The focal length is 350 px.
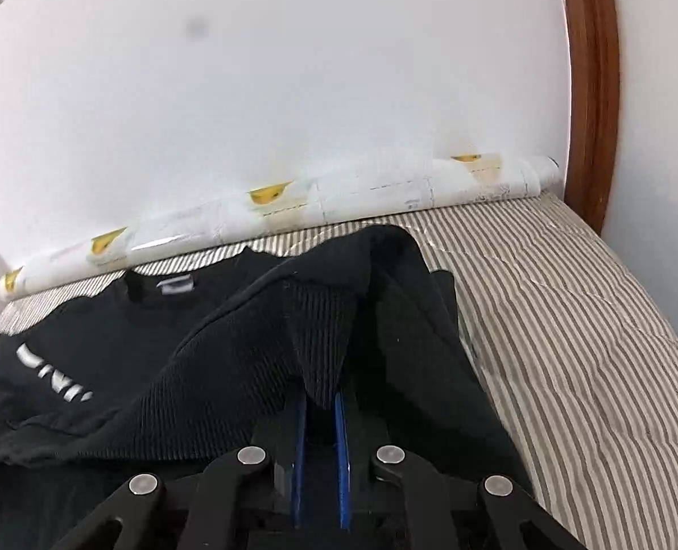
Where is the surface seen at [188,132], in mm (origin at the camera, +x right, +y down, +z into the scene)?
(-181, -178, 378)

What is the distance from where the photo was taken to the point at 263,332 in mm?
119

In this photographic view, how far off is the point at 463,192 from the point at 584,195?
0.758 ft

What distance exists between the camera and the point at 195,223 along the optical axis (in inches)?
15.58

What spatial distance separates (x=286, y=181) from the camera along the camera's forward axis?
0.425 meters

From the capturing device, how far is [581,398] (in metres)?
0.182

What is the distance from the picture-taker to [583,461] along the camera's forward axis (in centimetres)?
14.9

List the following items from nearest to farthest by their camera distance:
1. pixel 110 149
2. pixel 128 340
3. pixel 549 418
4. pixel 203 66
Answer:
pixel 549 418
pixel 128 340
pixel 203 66
pixel 110 149

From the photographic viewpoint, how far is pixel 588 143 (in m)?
0.372

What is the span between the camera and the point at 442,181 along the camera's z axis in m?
0.373

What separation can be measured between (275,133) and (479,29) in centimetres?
28.4

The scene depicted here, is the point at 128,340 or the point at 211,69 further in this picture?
the point at 211,69

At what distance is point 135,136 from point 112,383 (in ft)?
1.007

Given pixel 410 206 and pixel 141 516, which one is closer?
pixel 141 516

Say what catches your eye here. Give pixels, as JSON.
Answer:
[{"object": "garment", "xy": [200, 342]}]

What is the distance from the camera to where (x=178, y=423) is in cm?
11.4

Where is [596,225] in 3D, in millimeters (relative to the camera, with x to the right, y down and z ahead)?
(391, -81, 425)

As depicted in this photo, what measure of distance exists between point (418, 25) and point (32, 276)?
0.654m
